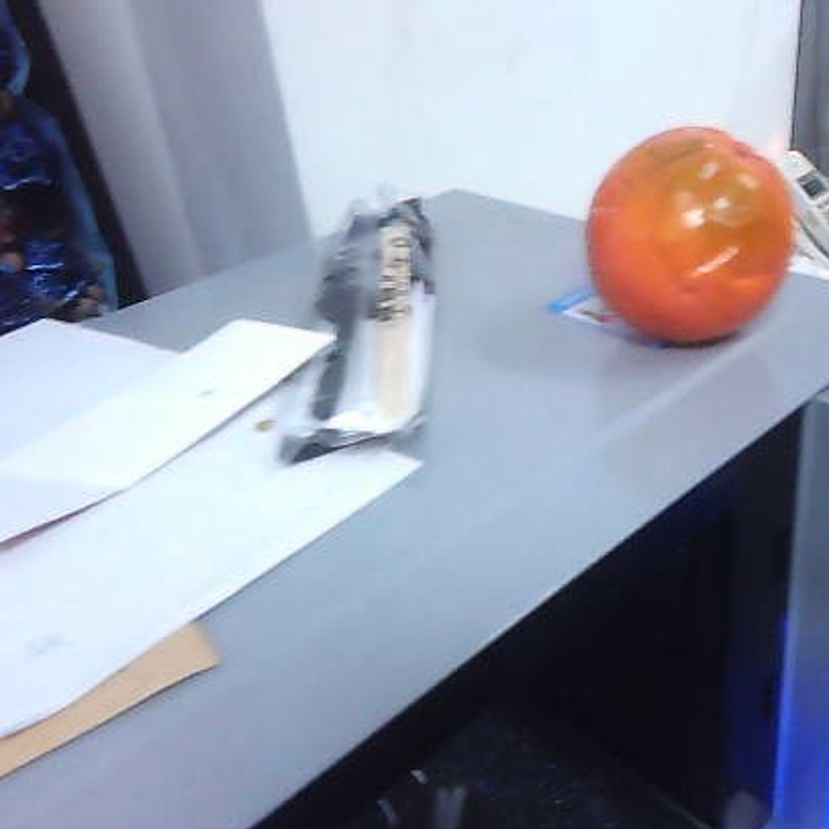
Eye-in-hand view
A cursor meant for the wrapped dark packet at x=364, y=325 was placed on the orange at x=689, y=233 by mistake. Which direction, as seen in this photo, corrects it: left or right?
left
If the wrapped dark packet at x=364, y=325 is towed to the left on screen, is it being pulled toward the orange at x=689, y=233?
no
